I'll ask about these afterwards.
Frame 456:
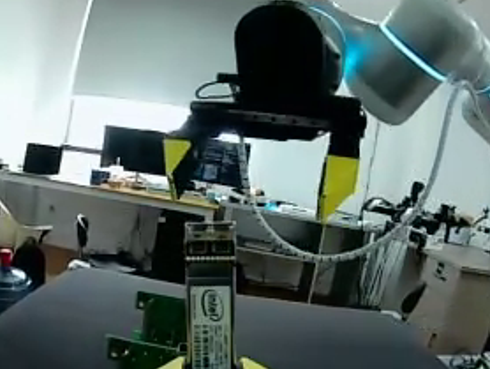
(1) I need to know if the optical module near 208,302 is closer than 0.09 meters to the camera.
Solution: nope
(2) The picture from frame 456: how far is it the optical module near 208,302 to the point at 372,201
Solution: around 2.58 meters
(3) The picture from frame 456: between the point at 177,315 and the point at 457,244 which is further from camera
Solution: the point at 457,244
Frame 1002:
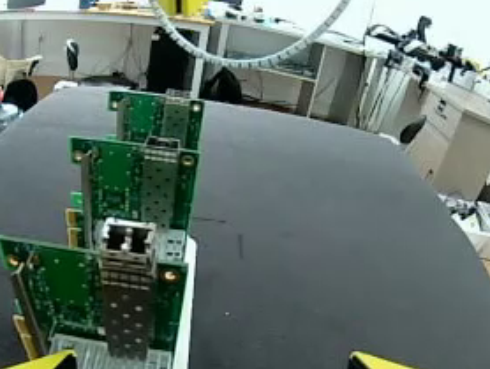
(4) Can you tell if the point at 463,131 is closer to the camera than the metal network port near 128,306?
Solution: nope
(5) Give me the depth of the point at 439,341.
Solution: around 0.30 meters
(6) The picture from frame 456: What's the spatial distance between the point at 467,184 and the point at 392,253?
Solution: around 1.19 meters
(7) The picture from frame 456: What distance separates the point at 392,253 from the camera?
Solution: around 2.40 meters
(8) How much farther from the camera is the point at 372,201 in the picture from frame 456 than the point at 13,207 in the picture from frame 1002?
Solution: 2.19 meters
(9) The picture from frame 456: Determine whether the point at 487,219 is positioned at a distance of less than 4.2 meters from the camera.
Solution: yep
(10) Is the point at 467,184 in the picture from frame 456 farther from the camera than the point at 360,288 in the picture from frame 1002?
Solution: yep
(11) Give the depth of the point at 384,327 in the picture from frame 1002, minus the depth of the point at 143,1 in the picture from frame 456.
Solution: -2.65 meters
